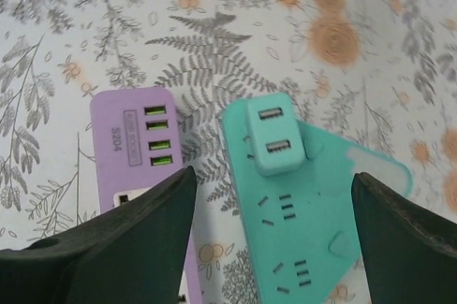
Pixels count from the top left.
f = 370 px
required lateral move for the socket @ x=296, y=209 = right
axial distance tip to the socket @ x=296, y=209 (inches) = 1.3
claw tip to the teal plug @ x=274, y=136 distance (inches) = 1.9
